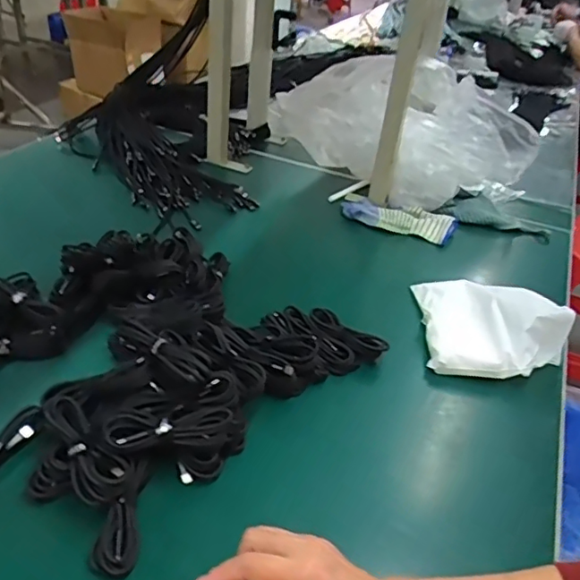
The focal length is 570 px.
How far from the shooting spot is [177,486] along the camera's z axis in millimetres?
523

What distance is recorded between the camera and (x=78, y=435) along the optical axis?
49.7 centimetres

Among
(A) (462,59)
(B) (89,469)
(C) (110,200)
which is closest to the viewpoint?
(B) (89,469)

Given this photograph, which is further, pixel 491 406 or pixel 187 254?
pixel 187 254

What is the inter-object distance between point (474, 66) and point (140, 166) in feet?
3.834

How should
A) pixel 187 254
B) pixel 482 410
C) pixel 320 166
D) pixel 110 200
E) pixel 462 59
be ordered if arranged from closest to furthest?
1. pixel 482 410
2. pixel 187 254
3. pixel 110 200
4. pixel 320 166
5. pixel 462 59

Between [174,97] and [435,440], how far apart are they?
937 mm

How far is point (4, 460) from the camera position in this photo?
511 mm

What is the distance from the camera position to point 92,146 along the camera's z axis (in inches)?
47.00

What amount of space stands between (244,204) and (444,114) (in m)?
0.387

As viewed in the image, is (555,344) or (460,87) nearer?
(555,344)

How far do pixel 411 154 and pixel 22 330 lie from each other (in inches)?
27.29

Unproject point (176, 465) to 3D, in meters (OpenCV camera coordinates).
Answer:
(-0.106, 0.164, 0.528)

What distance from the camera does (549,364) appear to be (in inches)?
28.39

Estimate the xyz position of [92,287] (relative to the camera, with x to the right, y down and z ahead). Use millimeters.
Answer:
(-242, -3, 693)

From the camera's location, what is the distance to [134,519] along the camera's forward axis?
1.555ft

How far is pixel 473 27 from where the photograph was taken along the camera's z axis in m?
2.074

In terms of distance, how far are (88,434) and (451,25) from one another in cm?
204.9

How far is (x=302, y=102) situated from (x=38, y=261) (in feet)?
1.713

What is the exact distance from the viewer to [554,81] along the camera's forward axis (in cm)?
192.1

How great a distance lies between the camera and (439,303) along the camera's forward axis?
0.756 meters

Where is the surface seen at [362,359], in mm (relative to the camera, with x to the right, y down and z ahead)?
(87, 83, 675)

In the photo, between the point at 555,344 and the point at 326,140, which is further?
the point at 326,140
